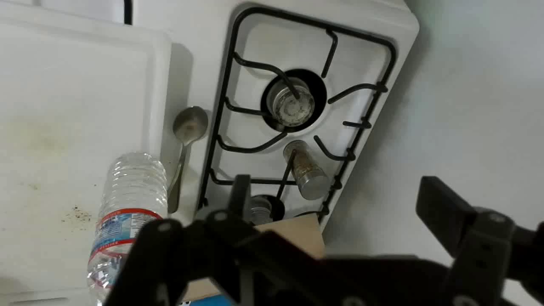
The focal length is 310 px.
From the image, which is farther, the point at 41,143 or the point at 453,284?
the point at 41,143

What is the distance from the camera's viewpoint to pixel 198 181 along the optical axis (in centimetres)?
42.1

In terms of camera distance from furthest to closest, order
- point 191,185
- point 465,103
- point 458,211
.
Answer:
point 191,185 > point 465,103 > point 458,211

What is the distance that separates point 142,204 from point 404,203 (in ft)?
1.093

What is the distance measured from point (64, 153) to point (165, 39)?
0.166 meters

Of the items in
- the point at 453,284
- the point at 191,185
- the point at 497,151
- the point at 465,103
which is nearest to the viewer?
the point at 453,284

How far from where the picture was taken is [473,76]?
1.098ft

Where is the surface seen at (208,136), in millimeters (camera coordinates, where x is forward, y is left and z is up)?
(385, 81, 22)

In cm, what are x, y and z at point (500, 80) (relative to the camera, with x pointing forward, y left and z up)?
(31.0, -22.4, 7.3)

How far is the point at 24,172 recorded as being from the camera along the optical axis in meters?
0.334

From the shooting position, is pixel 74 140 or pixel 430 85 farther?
pixel 430 85

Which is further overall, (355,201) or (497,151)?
(355,201)

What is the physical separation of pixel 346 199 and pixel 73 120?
0.416 meters

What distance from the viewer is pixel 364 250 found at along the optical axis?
1.680 feet

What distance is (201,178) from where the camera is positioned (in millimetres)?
419

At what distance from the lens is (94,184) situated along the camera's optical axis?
368 millimetres

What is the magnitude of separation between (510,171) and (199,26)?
339 mm

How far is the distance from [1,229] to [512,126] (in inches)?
22.16

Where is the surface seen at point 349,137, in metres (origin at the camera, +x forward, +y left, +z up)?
(0.449, -0.108, 0.025)

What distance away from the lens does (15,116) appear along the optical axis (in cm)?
30.2

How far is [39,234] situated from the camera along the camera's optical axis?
383 mm

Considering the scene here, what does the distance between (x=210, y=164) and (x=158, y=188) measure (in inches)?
3.47

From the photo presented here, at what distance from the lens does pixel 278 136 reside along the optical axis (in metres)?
0.405
